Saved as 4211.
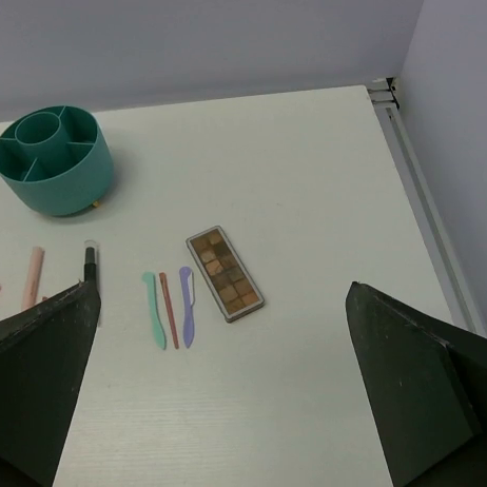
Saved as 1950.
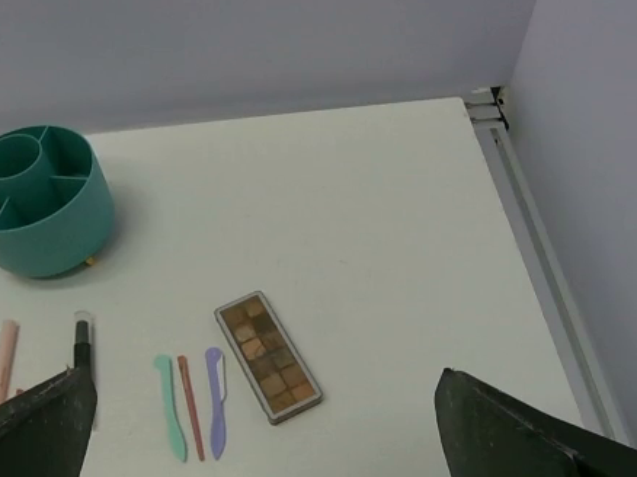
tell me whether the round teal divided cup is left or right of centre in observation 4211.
left

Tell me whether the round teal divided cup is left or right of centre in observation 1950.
left

